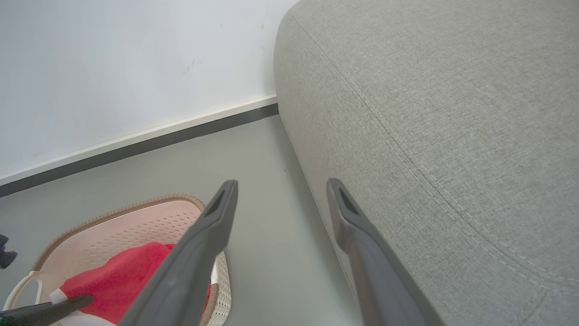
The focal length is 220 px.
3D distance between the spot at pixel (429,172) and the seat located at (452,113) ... 5.3 centimetres
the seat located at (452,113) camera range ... 17.4 centimetres
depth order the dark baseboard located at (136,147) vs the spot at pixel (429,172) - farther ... the dark baseboard located at (136,147)
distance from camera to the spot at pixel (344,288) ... 41.7 centimetres
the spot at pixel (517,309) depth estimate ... 13.1 centimetres
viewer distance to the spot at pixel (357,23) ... 27.3 centimetres
